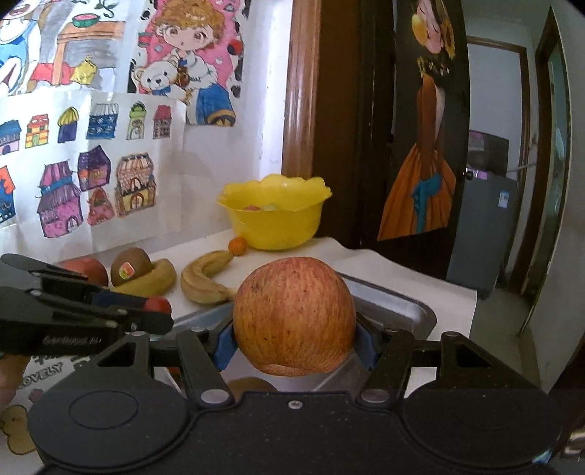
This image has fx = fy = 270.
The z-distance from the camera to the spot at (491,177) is 1350 mm.
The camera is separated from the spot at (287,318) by 100 mm.
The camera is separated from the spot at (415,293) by 377 mm.
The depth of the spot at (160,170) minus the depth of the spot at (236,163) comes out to -149 mm.
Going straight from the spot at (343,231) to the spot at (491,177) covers 1305 mm.
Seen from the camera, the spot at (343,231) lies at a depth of 779 mm.
